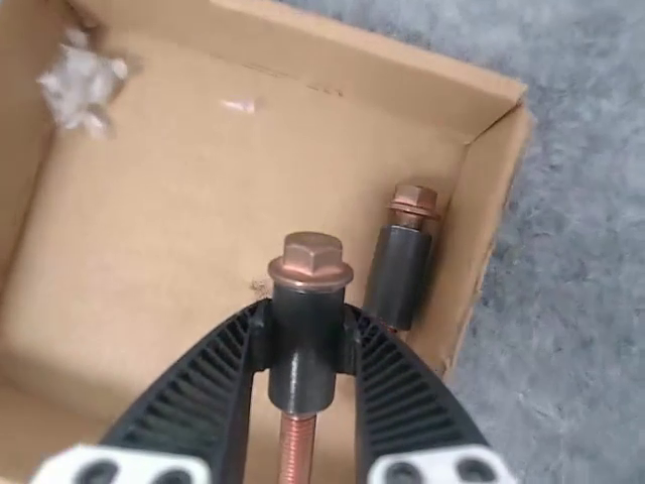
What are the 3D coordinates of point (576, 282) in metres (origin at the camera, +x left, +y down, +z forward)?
(-0.130, 0.023, 0.232)

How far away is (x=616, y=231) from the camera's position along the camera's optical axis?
0.231 m

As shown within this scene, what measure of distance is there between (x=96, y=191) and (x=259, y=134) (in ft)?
0.285

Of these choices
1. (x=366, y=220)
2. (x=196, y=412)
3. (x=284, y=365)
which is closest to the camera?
(x=196, y=412)

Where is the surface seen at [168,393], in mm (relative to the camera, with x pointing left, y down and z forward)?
(29, 30, 90)

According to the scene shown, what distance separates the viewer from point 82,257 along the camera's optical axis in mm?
230

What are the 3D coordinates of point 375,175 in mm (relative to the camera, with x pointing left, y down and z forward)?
(-28, -30, 223)

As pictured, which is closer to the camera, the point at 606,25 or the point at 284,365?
the point at 284,365

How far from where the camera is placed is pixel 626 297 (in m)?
0.230

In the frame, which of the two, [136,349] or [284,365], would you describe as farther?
[136,349]

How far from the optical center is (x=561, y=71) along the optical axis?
0.760 feet

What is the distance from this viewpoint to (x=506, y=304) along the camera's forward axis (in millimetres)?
231

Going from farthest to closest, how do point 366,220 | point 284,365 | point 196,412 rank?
point 366,220
point 284,365
point 196,412

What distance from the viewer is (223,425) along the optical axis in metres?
0.084

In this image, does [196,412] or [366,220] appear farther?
[366,220]

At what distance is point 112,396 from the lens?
8.97 inches

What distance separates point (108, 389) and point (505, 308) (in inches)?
7.98

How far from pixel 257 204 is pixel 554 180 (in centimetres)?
15.0

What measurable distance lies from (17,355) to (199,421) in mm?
196

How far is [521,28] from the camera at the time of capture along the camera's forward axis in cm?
23.2

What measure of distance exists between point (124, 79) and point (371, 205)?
0.454 ft

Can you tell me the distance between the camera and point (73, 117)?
0.230 meters

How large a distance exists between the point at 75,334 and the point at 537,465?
240mm
